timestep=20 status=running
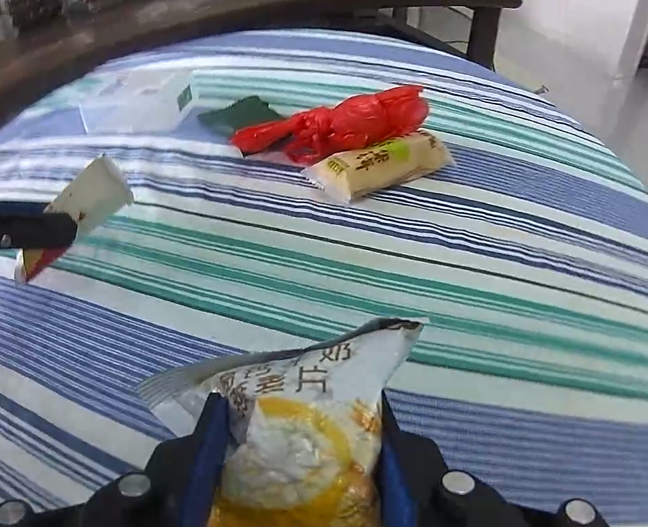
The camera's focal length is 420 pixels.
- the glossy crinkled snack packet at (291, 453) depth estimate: 9 centimetres.
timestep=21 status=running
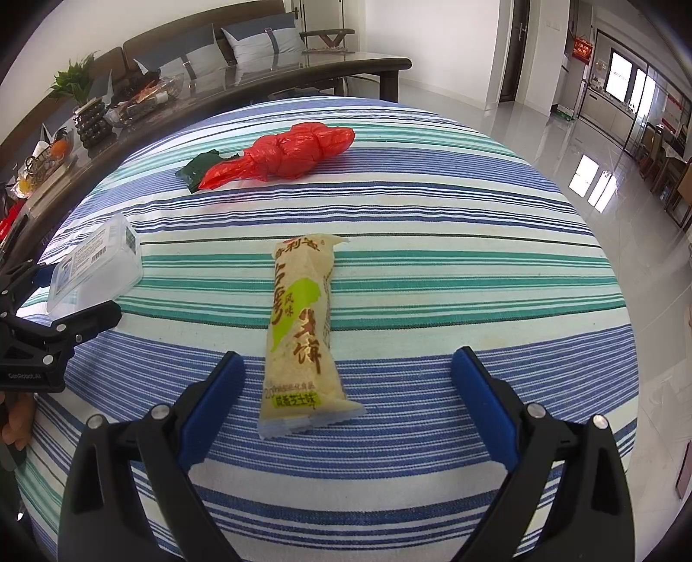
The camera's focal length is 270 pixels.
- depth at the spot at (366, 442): 9 centimetres.
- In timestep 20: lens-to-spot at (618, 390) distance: 18 centimetres.
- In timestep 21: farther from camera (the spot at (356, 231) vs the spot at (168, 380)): The spot at (356, 231).
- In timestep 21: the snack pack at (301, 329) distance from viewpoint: 9 centimetres.
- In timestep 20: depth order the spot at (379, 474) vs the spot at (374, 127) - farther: The spot at (374, 127).
